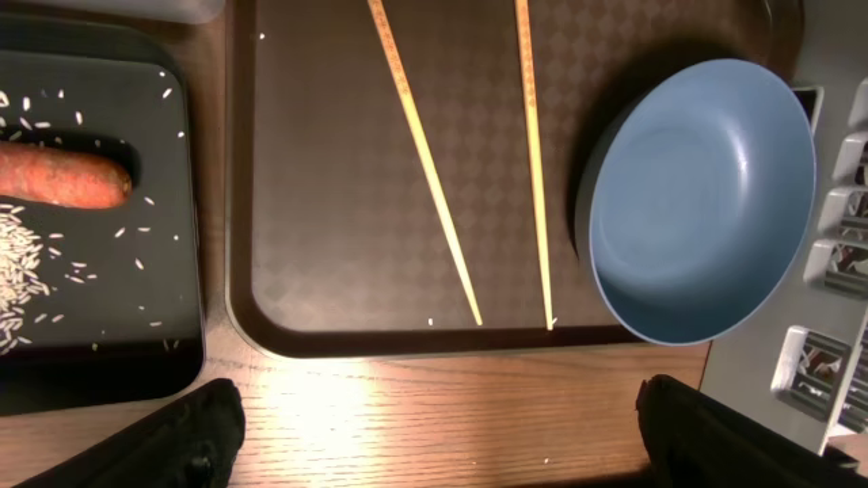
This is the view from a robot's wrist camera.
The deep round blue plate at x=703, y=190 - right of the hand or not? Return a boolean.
true
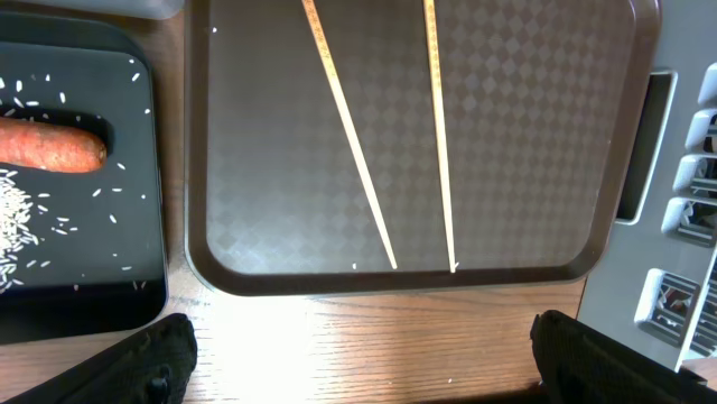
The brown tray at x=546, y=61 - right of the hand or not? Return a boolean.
true
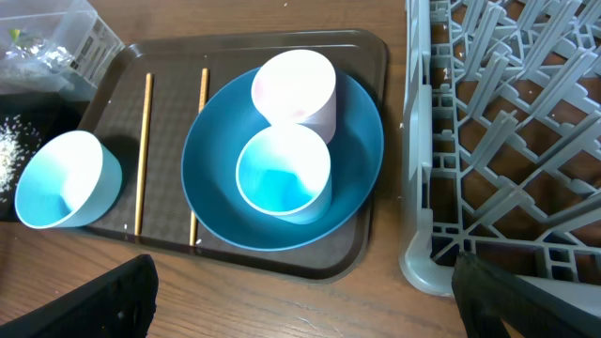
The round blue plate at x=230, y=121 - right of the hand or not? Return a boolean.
false
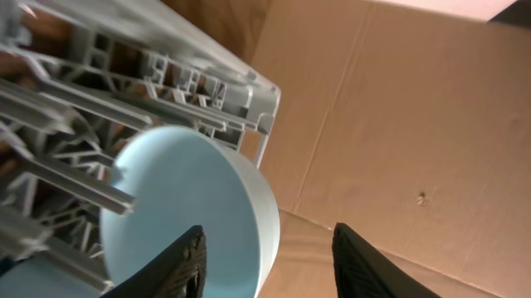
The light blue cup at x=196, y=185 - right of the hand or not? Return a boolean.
false
